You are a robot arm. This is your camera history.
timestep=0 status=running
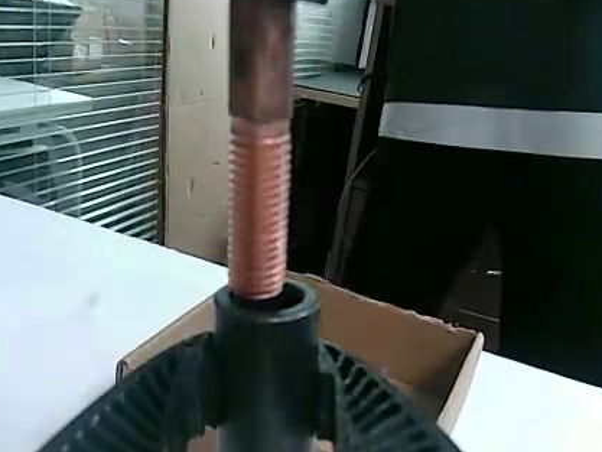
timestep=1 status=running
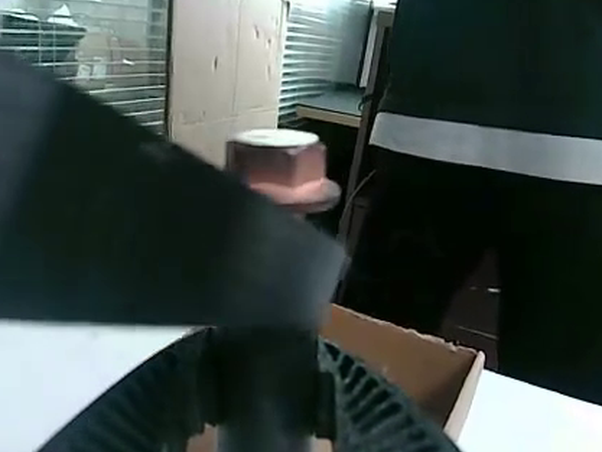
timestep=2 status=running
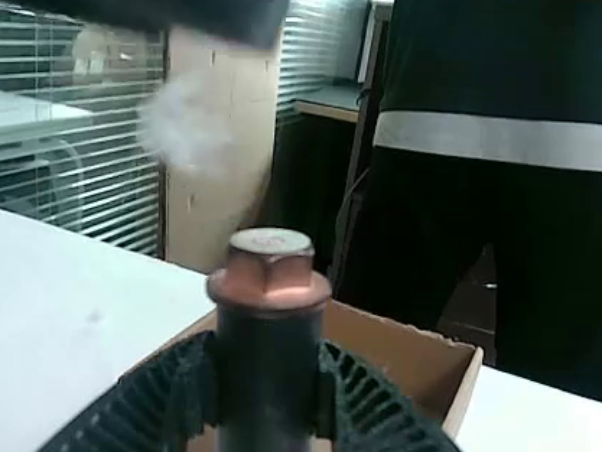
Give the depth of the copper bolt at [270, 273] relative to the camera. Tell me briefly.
Estimated at 0.117 m.

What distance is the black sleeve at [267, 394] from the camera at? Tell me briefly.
The black sleeve at [267, 394] sits about 0.124 m away.

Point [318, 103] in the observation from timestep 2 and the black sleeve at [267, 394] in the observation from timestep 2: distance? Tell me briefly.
It's about 1.427 m.

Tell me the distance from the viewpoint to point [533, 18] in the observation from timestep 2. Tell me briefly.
Looks like 0.690 m.

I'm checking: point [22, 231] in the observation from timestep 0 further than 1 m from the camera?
no

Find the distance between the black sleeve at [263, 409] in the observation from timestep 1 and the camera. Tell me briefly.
Around 0.125 m.

